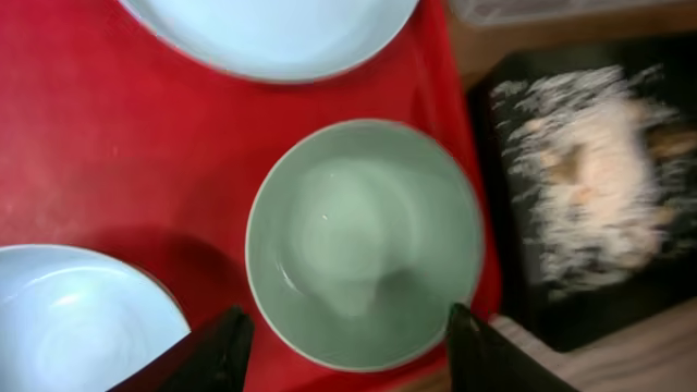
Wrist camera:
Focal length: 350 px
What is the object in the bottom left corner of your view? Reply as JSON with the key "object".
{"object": "pale blue bowl"}

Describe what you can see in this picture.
A pale green bowl and two pale blue bowls, both partly out of frame, sit on a red surface, with a blurry black container holding whitish contents to the right and dark gripper fingers at the bottom edge.

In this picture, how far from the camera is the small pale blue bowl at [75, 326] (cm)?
About 16.9 centimetres

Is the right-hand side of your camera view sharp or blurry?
Blurry

